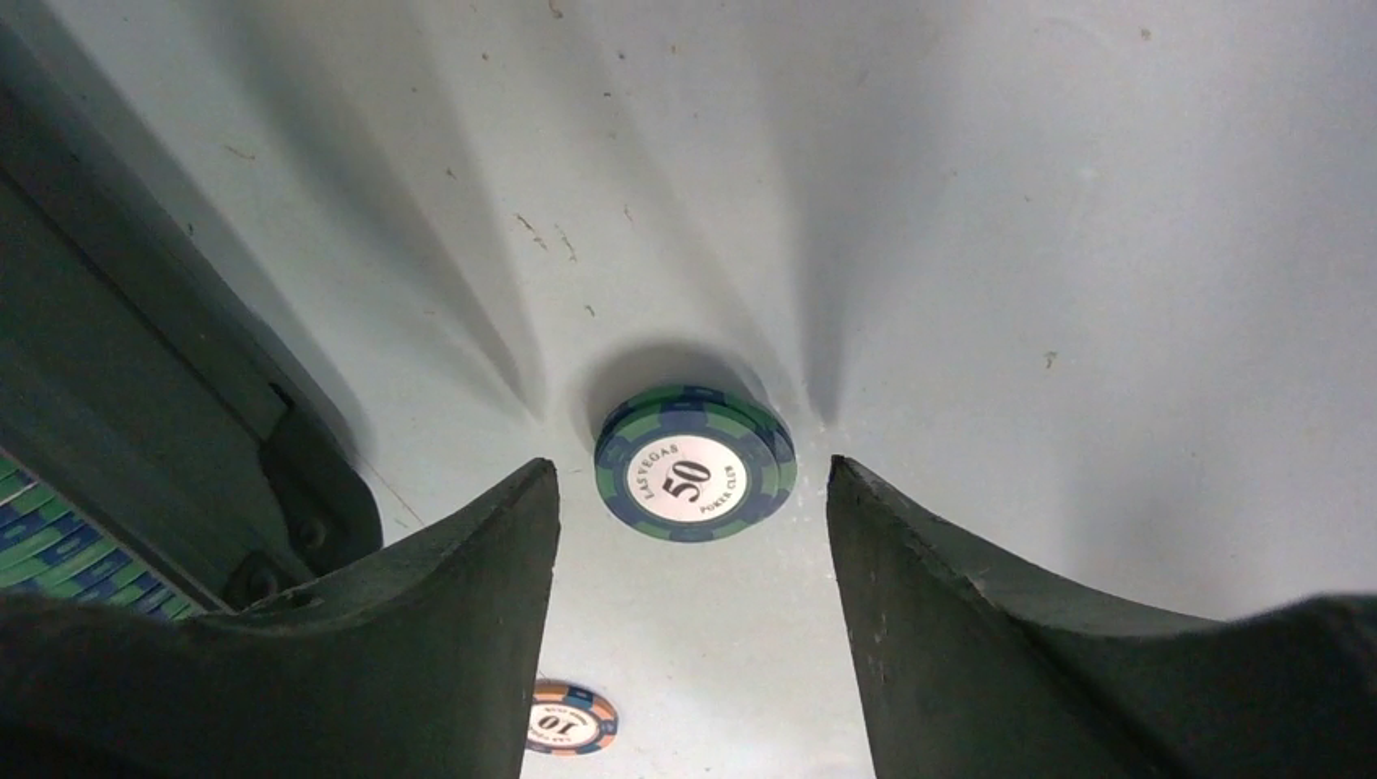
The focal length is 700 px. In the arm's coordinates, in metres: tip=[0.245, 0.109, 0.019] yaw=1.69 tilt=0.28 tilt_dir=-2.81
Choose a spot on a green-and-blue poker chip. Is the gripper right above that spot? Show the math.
Green-and-blue poker chip: at (695, 461)
Going straight down, the gripper lands at: (692, 461)
Gap right in the picture ≈ 0.001 m
Gap up in the picture ≈ 0.000 m
Picture right, in the arm's axes = (cos(yaw), sin(yaw)) = (cos(1.69), sin(1.69)) = (-0.119, 0.993)
Picture up, in the arm's axes = (-sin(yaw), cos(yaw)) = (-0.993, -0.119)
Move = gap right × picture right + gap up × picture up = 0.001 × (-0.119, 0.993) + 0.000 × (-0.993, -0.119) = (0.000, 0.001) m
Goal = tip + move = (0.245, 0.109) + (0.000, 0.001) = (0.245, 0.110) m
Length of the move = √(0.000² + 0.001²) = 0.001 m
Lined up (within 0.02 m)? 0.001 < 0.02, so yes
